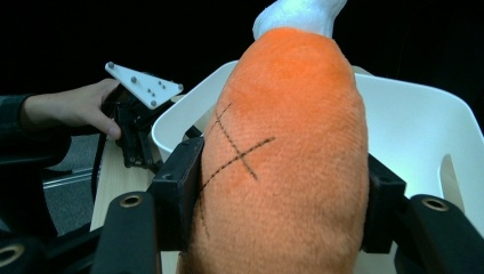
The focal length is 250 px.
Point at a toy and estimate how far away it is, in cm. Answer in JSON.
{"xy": [285, 154], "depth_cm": 6.5}
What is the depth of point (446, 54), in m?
1.171
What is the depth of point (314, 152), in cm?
6.4
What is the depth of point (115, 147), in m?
0.423
